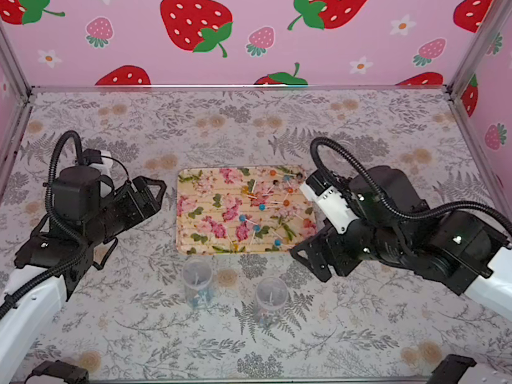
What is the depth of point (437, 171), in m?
1.07
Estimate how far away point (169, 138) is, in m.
1.14
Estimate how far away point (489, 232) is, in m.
0.51
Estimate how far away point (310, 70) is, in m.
1.24
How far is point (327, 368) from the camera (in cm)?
80.3
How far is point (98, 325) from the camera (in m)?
0.85
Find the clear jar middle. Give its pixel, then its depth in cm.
(272, 293), 91.4 cm
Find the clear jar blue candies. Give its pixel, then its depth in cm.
(199, 284), 79.4 cm
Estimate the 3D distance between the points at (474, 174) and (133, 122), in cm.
83.7
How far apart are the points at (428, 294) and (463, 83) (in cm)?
62.6
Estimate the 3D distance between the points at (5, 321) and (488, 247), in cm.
53.3
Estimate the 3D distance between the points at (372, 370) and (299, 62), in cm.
74.2
